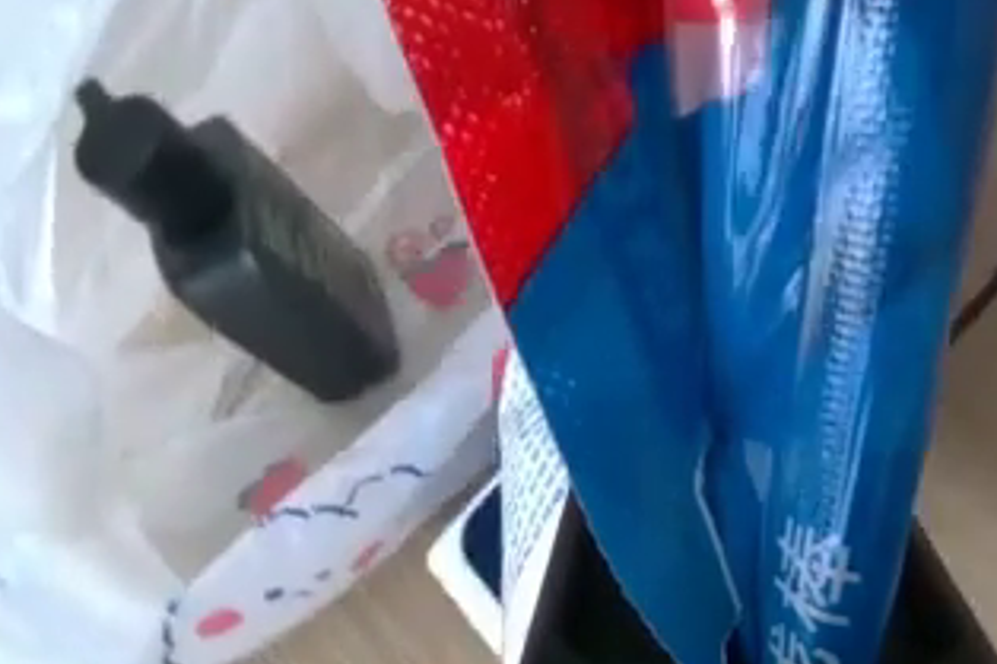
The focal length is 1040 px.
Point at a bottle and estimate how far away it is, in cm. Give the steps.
Location: (271, 274)
Edges: (81, 86), (378, 383)
Size in pixels = √((378 - 81)² + (383 - 86)²) = 420 px
True size ≈ 14.1 cm
Depth = focal length · true size / size in pixels = 1040 · 14.1 / 420 = 34.9 cm
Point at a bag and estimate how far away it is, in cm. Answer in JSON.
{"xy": [106, 503], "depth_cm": 39.5}
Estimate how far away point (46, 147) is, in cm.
30.0
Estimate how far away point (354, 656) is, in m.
0.374
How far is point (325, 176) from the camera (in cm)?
43.7
